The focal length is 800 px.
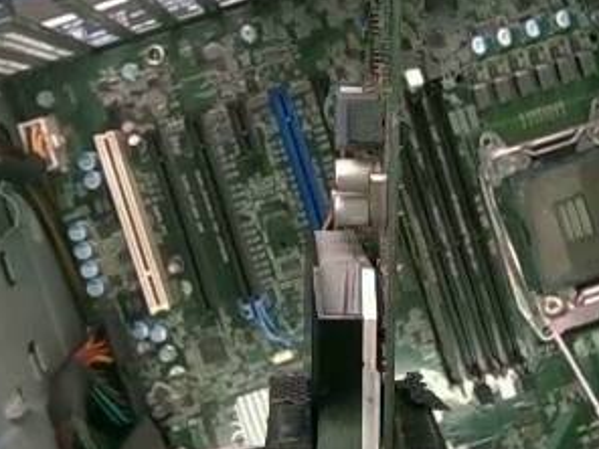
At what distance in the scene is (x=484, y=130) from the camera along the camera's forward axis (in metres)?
0.372

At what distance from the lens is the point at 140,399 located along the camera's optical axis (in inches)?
14.75

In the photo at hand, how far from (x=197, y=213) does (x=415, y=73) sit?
12.0cm

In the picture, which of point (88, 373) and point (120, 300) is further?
point (120, 300)

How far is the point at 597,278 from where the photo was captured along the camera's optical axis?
0.377m

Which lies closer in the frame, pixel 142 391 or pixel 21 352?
pixel 21 352

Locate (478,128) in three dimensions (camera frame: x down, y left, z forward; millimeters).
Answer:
(-46, -85, 372)

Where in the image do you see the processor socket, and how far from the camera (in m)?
(589, 217), 0.375 m

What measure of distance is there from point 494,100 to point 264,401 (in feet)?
0.583

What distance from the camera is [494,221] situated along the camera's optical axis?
376 mm

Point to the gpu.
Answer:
(365,267)

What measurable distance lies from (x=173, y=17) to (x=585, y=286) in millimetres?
228

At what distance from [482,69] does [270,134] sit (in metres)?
0.105

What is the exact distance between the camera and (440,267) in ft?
1.241

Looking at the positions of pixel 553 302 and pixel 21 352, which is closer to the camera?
pixel 21 352

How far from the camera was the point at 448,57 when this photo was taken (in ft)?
1.209

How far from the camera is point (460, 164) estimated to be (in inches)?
14.67

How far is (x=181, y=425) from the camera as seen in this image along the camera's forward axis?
1.275 feet

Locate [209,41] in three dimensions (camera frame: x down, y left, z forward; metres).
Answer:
(-0.086, 0.042, 0.370)
